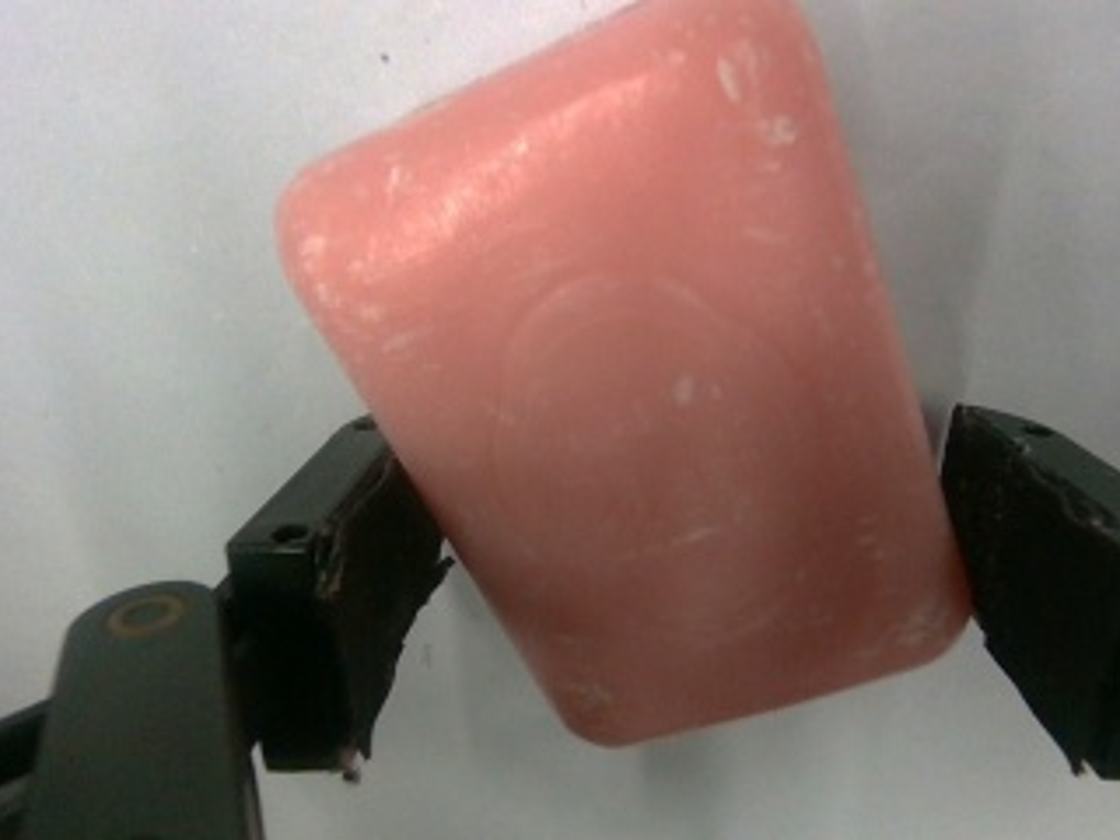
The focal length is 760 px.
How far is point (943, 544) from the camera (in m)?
0.07
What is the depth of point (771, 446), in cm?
6.6
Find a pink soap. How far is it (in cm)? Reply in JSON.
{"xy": [579, 253], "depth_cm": 5.9}
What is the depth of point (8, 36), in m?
0.09
